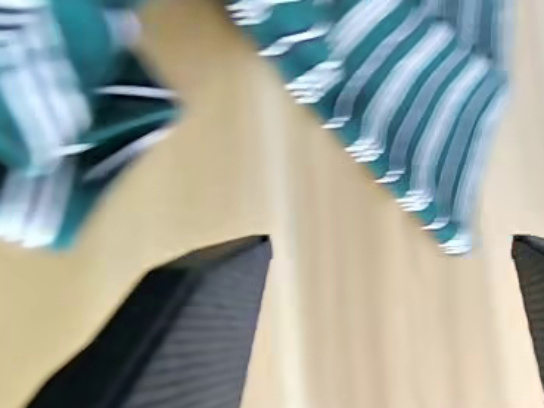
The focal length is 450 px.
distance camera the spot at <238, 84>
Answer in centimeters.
19.4 centimeters
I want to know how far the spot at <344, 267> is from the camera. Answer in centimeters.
20.9 centimeters
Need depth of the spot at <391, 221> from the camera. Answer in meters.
0.229 meters
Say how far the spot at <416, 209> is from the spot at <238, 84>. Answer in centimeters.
11.5 centimeters
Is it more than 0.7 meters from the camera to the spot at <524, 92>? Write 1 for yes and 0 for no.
0
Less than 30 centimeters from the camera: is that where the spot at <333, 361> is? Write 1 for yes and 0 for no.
1
